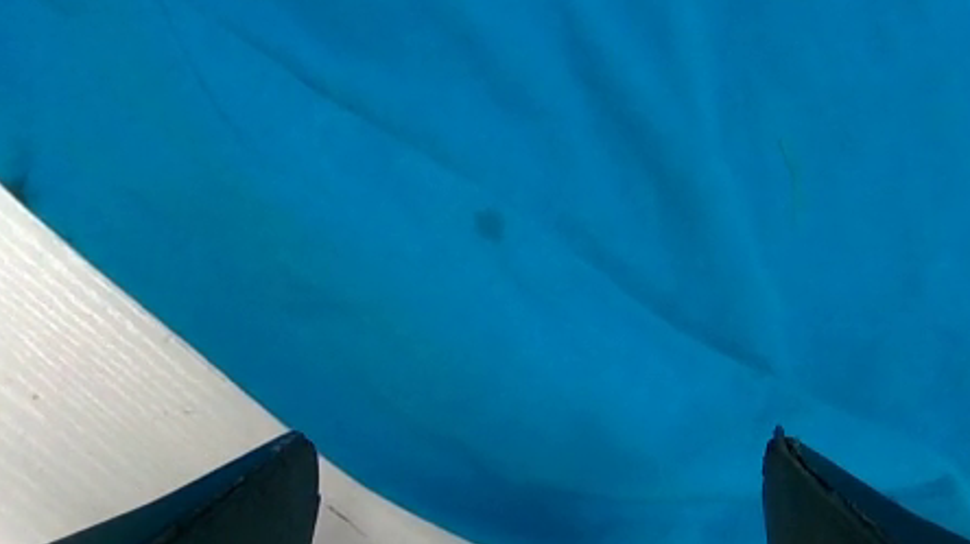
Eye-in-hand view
Only counting the approach direction, the blue cloth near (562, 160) is forward of the fingertip plane by 9.6 cm.
